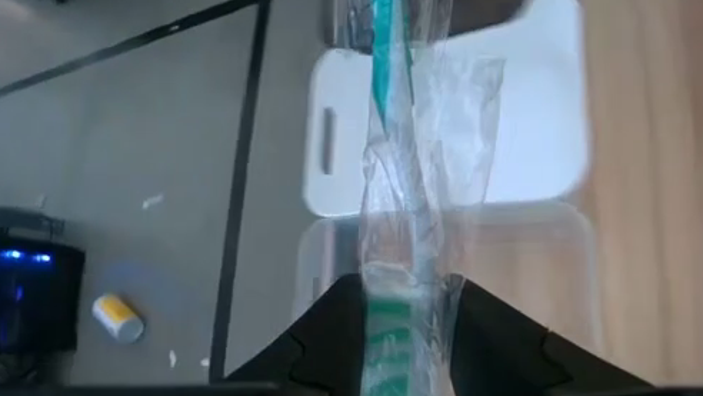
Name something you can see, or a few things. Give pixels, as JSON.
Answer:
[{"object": "clear-wrapped toothbrush", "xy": [395, 172]}]

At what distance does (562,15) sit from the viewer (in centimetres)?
28.2

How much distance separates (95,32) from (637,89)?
2911 mm

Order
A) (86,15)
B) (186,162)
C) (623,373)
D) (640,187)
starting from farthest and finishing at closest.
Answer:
(86,15) → (186,162) → (640,187) → (623,373)

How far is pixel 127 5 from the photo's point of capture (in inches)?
97.64

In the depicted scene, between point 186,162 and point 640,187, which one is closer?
point 640,187

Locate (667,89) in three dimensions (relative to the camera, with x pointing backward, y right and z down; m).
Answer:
(-0.311, 0.216, -0.074)

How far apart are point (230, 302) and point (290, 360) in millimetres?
1620

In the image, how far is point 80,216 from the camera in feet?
7.309

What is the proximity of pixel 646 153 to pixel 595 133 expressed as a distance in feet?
0.119

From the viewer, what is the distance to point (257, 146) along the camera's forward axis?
5.618 feet

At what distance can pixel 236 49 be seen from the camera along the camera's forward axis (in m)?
1.926

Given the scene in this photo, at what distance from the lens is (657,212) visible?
0.295 meters

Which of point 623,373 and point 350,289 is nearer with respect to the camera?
point 623,373

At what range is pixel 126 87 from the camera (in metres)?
2.300

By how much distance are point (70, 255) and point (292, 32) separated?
1.400 metres

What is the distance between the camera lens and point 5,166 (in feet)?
9.104

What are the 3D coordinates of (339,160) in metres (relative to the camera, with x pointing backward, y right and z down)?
(-0.385, -0.010, -0.030)
